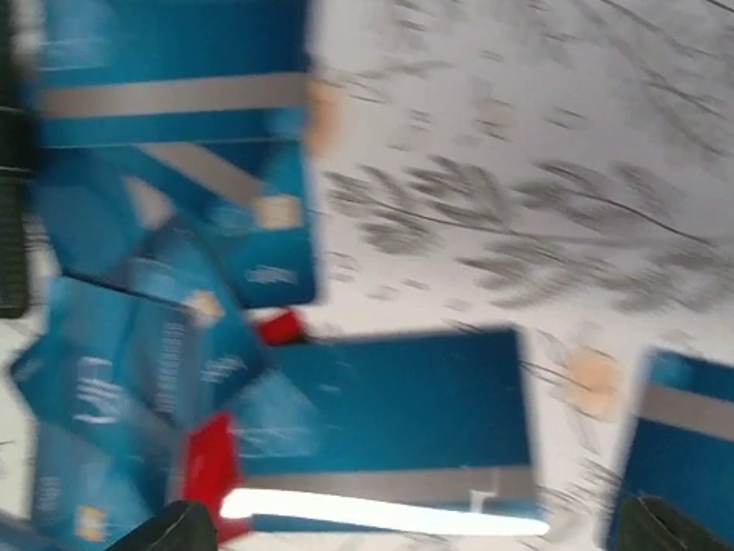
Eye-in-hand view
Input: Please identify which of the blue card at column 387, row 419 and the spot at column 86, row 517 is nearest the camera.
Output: The blue card at column 387, row 419.
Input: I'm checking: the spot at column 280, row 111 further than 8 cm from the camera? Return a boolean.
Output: True
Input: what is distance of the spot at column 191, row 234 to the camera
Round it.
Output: 19 cm.
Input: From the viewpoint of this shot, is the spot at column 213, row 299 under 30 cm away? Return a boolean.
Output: True
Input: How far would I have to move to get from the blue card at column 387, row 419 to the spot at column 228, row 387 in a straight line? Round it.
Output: 5 cm.
